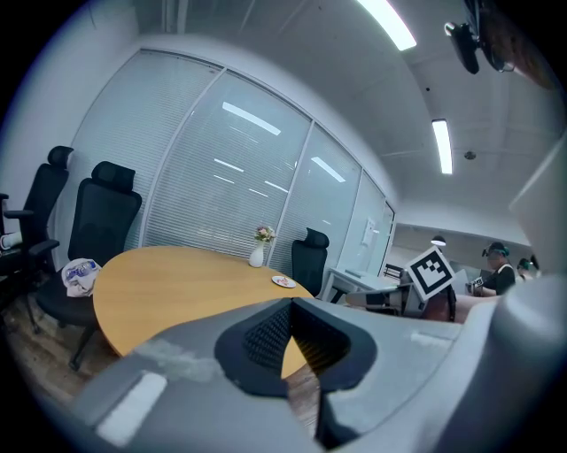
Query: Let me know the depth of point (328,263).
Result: It's 1.67 metres away.
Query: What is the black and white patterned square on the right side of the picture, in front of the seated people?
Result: A square fiducial marker
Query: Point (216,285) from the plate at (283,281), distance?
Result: I get 0.41 metres.
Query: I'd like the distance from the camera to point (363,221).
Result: Looks like 1.99 metres.
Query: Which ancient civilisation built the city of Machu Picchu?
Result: Machu Picchu was built by the Inca.
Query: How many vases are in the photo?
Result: There is one vase.
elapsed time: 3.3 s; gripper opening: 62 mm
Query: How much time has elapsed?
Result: 3.3 s
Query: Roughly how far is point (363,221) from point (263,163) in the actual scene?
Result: Estimated: 1.77 metres.
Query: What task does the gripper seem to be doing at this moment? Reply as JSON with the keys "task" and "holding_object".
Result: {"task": "moving around an office with nothing gripped yet", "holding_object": false}
